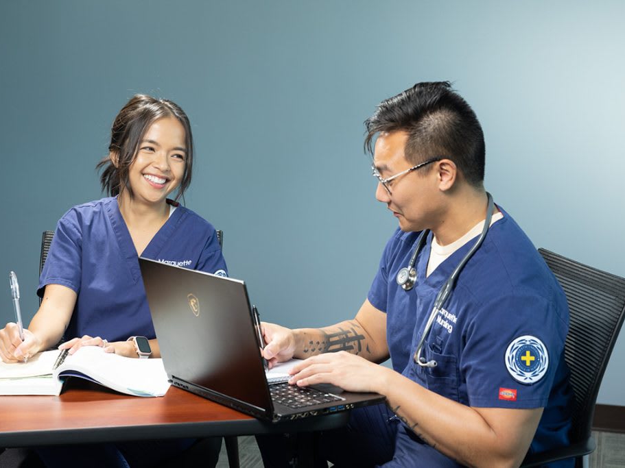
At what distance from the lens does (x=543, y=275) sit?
1.46 meters

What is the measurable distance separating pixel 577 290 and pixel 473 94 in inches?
64.4

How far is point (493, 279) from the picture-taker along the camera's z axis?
144 cm

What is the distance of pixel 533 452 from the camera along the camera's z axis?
1484 millimetres

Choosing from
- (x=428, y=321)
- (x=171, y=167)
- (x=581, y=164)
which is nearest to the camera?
(x=428, y=321)

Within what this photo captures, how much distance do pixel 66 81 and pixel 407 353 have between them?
2.42 meters

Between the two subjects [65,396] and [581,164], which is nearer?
[65,396]

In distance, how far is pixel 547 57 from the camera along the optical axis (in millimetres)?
3077

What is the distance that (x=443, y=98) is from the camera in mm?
1581

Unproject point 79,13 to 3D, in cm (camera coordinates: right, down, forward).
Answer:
(-104, -99, 347)

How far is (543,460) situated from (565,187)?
6.22 ft

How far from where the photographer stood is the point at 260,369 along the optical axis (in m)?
1.22

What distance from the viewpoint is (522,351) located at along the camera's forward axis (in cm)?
137

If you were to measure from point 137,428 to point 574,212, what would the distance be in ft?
7.69

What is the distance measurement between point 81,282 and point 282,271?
143cm

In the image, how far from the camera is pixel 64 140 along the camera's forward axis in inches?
140

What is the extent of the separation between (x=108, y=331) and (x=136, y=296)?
0.12 m

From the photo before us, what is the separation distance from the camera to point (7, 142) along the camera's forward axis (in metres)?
3.61

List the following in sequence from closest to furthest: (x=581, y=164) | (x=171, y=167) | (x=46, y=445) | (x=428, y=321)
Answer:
(x=46, y=445), (x=428, y=321), (x=171, y=167), (x=581, y=164)

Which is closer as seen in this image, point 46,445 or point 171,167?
point 46,445

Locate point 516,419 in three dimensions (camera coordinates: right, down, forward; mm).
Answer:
(356, 323, 1354)

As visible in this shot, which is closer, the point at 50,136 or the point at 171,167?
the point at 171,167

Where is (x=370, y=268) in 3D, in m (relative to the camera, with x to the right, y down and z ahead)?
(0.25, 0.15, 3.35)
